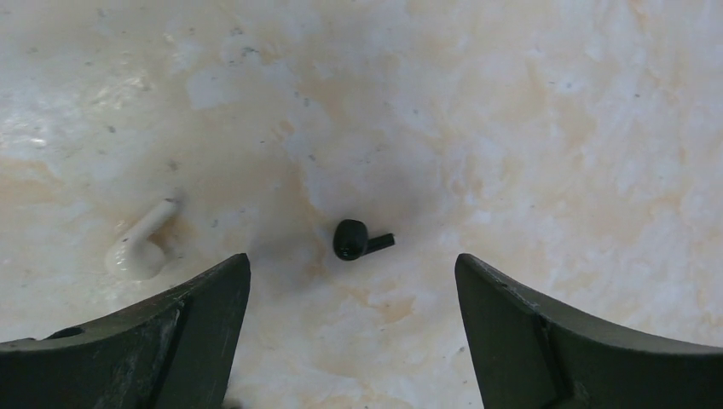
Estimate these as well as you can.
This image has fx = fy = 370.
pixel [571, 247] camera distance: 228 mm
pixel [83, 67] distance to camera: 117 mm
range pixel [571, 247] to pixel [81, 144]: 253 mm
